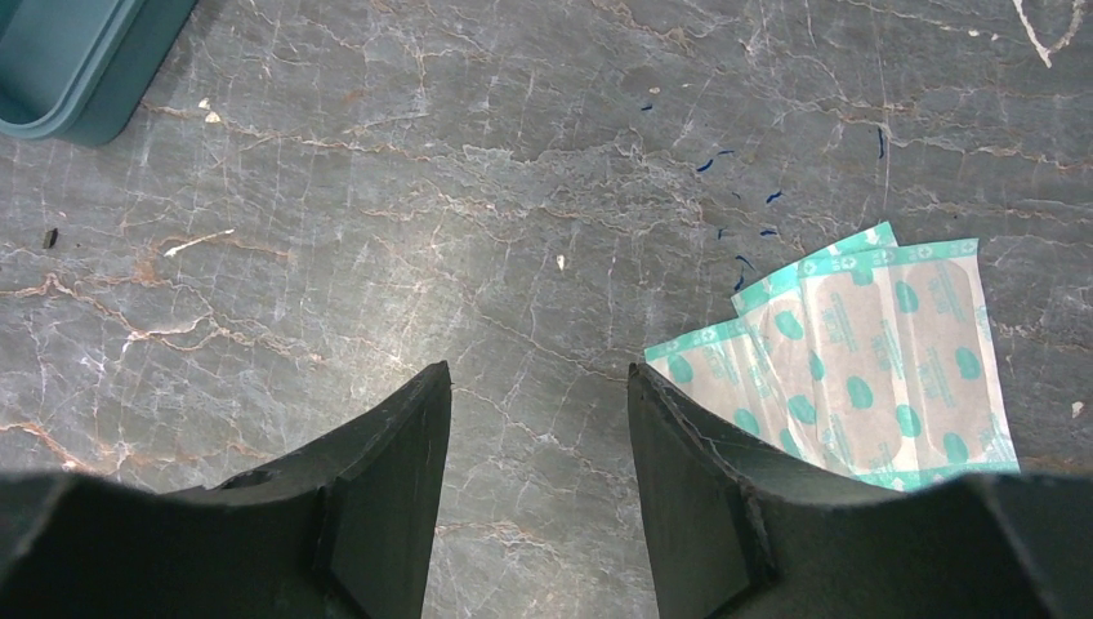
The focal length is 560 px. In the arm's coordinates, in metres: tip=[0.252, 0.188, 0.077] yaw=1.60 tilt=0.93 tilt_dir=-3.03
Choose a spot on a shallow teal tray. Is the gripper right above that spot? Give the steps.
Shallow teal tray: pixel (97, 65)
Spot straight below the gripper: (559, 360)
Offset right in the image ≈ -0.177 m
Offset up in the image ≈ 0.115 m
Image right, in the arm's axes = (cos(yaw), sin(yaw)) = (cos(1.60), sin(1.60)) = (-0.029, 1.000)
Image up, in the arm's axes = (-sin(yaw), cos(yaw)) = (-1.000, -0.029)
Move = offset right · image right + offset up · image up = -0.177 · (-0.029, 1.000) + 0.115 · (-1.000, -0.029) = (-0.110, -0.180) m
New position = tip + move = (0.252, 0.188) + (-0.110, -0.180) = (0.142, 0.008) m
Distance to move = √((-0.110)² + (-0.180)²) = 0.211 m
Lined up (within 0.02 m)? 0.211 ≥ 0.02, so no
